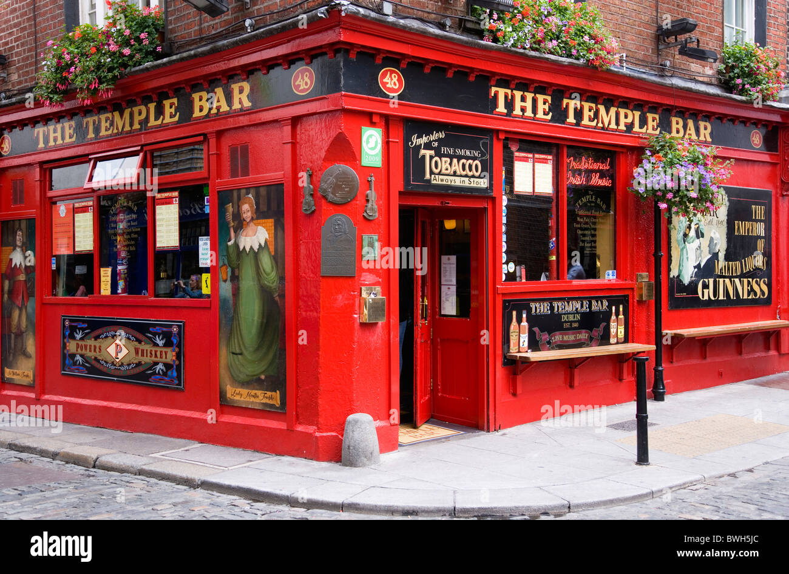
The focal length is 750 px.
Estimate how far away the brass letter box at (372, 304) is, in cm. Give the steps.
Edges: (372, 286), (372, 322)
Real size ≈ 40.2 cm
Apparent size = 322 - 286 = 36 px
Distance from the camera = focal length * real size / apparent size = 750 * 40.2 / 36 = 837.5 cm
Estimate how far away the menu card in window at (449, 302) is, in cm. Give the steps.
Edges: (448, 284), (448, 315)
Real size ≈ 40.8 cm
Apparent size = 315 - 284 = 31 px
Distance from the camera = focal length * real size / apparent size = 750 * 40.8 / 31 = 987.1 cm
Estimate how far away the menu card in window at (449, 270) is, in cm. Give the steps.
Edges: (448, 255), (448, 285)
Real size ≈ 39.7 cm
Apparent size = 285 - 255 = 30 px
Distance from the camera = focal length * real size / apparent size = 750 * 39.7 / 30 = 992.5 cm
